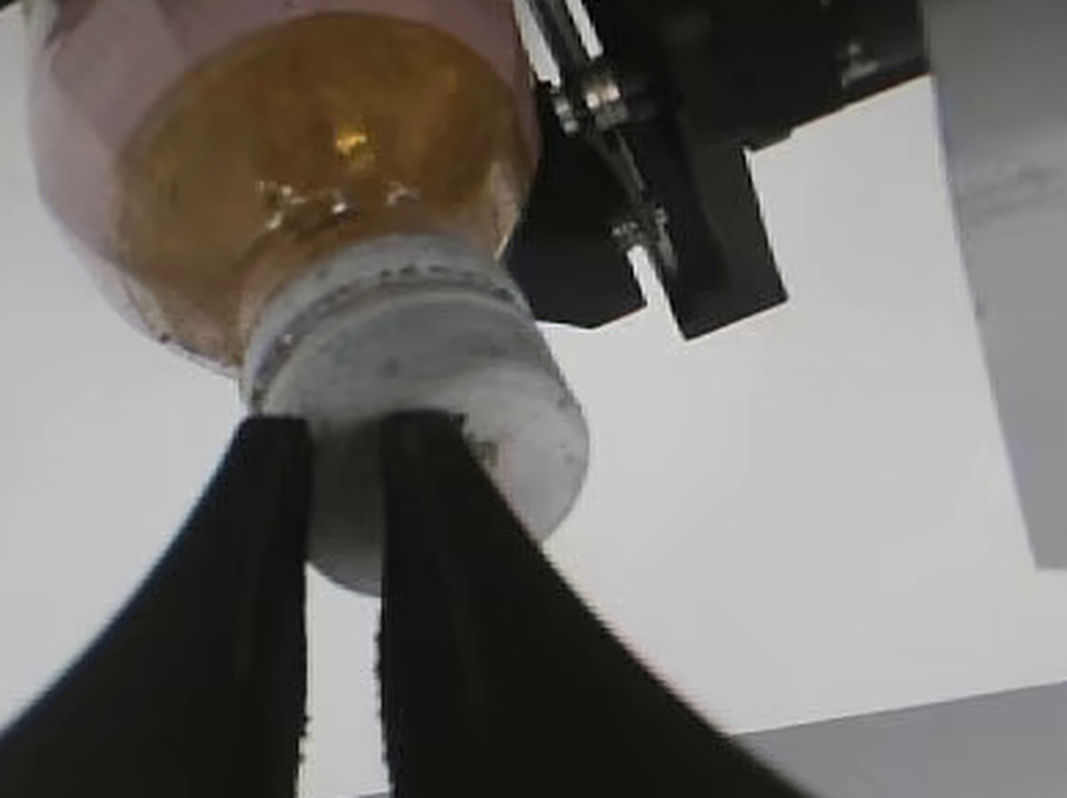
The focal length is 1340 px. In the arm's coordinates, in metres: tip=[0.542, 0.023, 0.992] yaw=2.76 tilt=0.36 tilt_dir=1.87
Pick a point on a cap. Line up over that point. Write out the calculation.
Cap: pixel (429, 404)
Going straight down, the gripper lands at: (353, 522)
Gap right in the image ≈ 0.006 m
Gap up in the image ≈ 0.013 m
Image right, in the arm's axes = (cos(yaw), sin(yaw)) = (cos(2.76), sin(2.76)) = (-0.928, 0.372)
Image up, in the arm's axes = (-sin(yaw), cos(yaw)) = (-0.372, -0.928)
Move = gap right × image right + gap up × image up = 0.006 × (-0.928, 0.372) + 0.013 × (-0.372, -0.928) = (-0.010, -0.010) m
New position = tip + move = (0.542, 0.023) + (-0.010, -0.010) = (0.532, 0.013) m
Length of the move = √((-0.010)² + (-0.010)²) = 0.014 m
Lined up before the move (within 0.02 m)? 0.014 < 0.02, so yes
